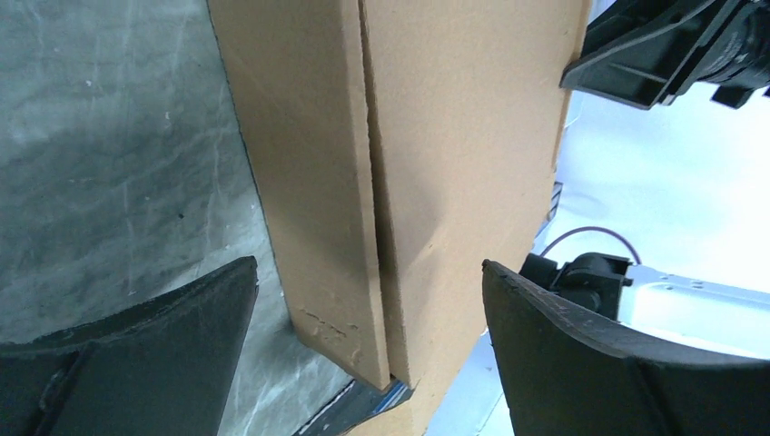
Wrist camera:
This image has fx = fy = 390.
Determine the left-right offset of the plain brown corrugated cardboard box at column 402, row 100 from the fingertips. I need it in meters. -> Estimate: 0.012m to the right.
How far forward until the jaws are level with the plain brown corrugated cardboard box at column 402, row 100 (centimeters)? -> Looks like 2.6cm.
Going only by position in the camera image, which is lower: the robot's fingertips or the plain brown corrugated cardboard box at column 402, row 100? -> In the camera image, the robot's fingertips appear lower than the plain brown corrugated cardboard box at column 402, row 100.
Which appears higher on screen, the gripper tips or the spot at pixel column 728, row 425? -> In the shot, the gripper tips appear higher than the spot at pixel column 728, row 425.
